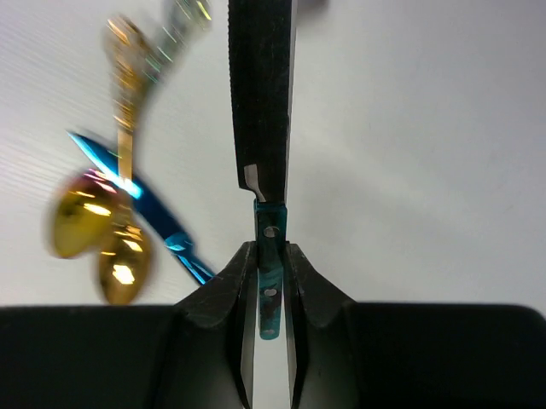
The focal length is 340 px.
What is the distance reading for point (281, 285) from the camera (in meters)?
0.14

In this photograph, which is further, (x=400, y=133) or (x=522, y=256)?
(x=522, y=256)

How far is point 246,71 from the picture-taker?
0.293 ft

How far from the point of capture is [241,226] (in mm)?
268

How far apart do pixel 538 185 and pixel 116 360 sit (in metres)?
0.35

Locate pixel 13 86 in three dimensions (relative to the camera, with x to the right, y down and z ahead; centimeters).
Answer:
(-16.7, -7.6, 21.6)

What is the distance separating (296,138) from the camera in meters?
0.25

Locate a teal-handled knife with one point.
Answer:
(263,102)

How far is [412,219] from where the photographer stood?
0.28 meters

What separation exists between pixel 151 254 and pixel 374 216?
0.596ft

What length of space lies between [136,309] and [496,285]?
0.37 metres

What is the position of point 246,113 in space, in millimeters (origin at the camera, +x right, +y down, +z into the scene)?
(-7, -26, 97)

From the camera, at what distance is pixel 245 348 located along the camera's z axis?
8.5 centimetres

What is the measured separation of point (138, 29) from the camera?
0.21m

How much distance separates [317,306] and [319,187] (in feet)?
0.62

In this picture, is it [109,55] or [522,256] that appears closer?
[109,55]

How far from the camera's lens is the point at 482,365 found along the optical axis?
0.03m

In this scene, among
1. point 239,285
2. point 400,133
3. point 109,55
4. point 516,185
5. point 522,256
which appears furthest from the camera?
point 522,256
